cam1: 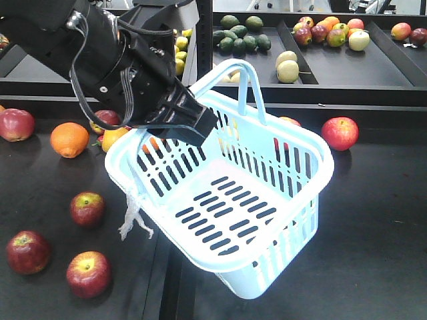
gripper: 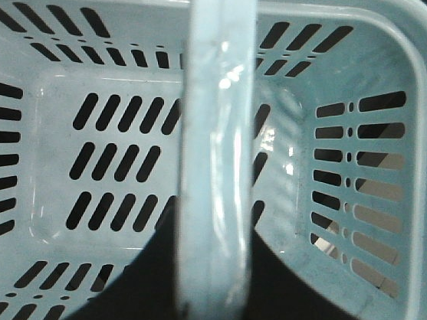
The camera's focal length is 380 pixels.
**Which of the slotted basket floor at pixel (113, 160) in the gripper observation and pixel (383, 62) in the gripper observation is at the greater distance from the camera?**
The slotted basket floor at pixel (113, 160) in the gripper observation

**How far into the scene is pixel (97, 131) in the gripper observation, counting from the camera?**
30.4 cm

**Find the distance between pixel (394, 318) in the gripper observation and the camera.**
19.3 cm

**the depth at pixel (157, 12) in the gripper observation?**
17.8 cm

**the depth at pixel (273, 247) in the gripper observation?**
31.8 cm

